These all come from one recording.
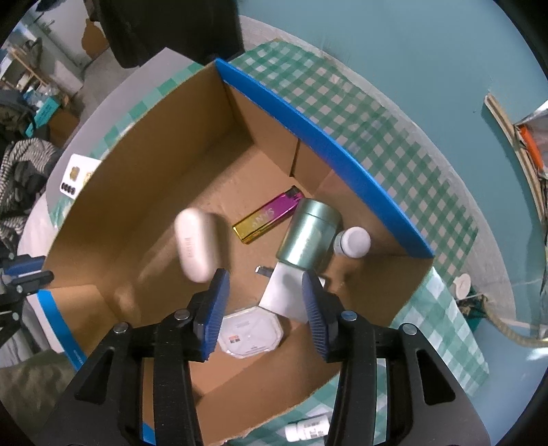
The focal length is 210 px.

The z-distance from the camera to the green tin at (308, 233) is 184 mm.
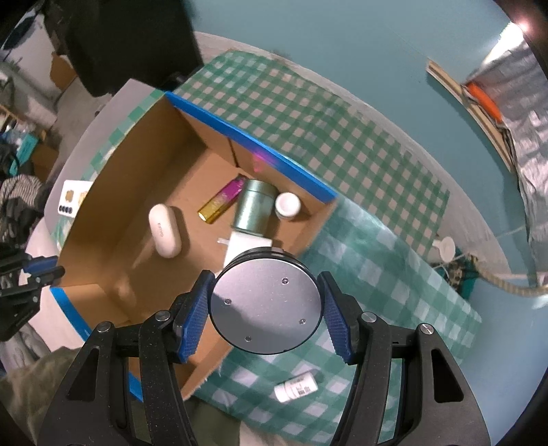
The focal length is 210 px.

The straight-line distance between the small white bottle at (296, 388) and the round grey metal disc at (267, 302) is 221 mm.
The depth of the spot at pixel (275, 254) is 108 mm.
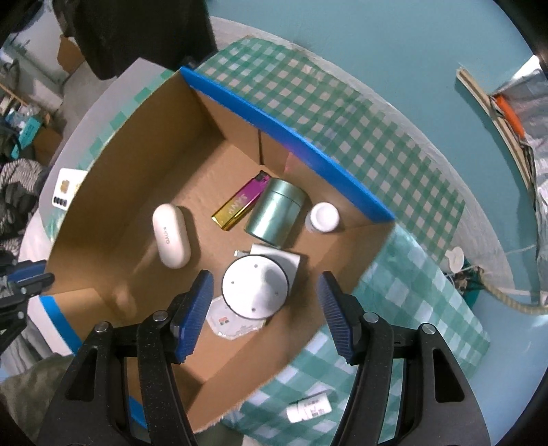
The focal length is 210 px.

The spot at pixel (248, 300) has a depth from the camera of 176 mm.
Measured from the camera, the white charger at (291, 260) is 207 mm away.
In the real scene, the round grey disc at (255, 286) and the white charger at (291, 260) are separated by 49 mm, point to point.
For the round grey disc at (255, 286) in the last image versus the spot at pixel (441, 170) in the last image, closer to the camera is the round grey disc at (255, 286) in the last image.
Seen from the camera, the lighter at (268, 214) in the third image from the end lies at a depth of 214 mm.
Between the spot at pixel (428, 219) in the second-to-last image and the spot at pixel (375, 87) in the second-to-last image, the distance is 498 mm.
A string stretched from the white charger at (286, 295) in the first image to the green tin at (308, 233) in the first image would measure 60 mm.
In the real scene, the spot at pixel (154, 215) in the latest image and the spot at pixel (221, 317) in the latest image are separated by 134 mm, point to point.
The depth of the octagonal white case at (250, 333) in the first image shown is 189 mm.
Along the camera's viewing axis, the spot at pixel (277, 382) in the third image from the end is 136 mm out.
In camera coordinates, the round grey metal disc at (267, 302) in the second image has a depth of 104 mm.
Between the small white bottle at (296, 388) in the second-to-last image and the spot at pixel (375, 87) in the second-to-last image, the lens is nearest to the small white bottle at (296, 388) in the second-to-last image.
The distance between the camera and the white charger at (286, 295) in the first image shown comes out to 186 mm.
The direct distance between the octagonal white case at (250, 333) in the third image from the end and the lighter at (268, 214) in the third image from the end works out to 121 mm.
